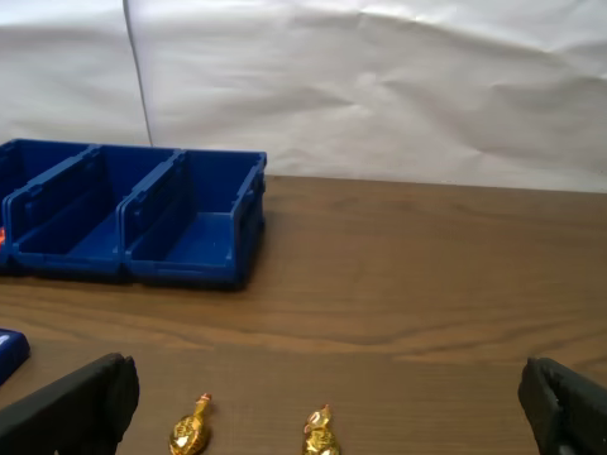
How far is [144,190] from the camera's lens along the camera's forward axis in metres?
0.378

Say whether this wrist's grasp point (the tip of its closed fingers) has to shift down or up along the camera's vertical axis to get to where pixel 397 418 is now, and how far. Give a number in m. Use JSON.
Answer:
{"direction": "down", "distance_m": 0.097}

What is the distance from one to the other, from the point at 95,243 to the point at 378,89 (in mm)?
389

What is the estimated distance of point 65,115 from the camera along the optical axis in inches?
23.77

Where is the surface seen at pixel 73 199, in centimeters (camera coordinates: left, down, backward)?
(23.5, -2.9, -44.2)

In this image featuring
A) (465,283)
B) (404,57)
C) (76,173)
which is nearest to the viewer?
(465,283)

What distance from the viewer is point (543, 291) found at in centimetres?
39.1

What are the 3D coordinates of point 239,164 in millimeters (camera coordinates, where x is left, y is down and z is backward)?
(72, -71, -478)

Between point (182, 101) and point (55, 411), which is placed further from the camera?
point (182, 101)

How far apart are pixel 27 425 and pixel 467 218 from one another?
0.524 m

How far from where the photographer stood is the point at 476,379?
0.299 m

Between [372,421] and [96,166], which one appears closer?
[372,421]

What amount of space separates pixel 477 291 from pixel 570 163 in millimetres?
329

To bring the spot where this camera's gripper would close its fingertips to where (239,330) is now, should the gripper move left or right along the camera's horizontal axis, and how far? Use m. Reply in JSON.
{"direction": "left", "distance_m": 0.059}

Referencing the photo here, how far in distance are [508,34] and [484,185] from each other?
0.209 meters

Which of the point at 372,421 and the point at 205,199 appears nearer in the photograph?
the point at 372,421

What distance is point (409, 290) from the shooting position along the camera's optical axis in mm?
391

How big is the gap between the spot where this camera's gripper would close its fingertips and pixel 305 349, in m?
0.237

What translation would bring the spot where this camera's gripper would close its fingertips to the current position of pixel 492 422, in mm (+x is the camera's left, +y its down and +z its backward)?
(-120, 101, -170)

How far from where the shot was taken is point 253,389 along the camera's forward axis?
0.964ft

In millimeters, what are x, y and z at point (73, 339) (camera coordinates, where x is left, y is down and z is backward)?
(179, 88, -335)

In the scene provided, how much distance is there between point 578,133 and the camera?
55.1cm

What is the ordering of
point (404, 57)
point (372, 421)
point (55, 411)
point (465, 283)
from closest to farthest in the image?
1. point (55, 411)
2. point (372, 421)
3. point (465, 283)
4. point (404, 57)

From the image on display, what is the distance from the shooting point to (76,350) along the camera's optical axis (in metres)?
0.324

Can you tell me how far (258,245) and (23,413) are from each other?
0.391m

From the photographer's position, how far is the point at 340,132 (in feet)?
1.907

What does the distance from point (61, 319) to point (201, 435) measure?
0.178m
